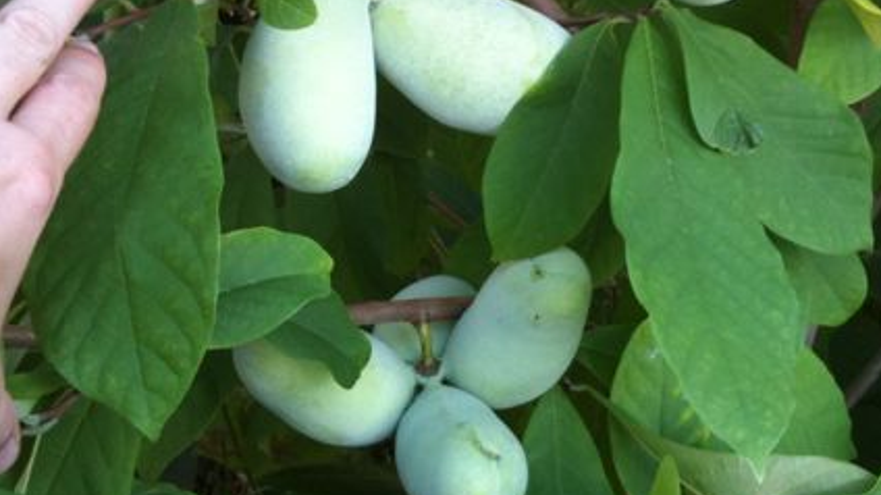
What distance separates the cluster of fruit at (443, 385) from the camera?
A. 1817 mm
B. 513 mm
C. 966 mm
C
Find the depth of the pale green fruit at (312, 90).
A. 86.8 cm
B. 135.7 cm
A
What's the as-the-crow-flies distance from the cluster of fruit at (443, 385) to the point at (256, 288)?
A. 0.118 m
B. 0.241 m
A
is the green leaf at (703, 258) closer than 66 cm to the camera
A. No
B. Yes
A
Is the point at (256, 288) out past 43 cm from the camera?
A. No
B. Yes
B
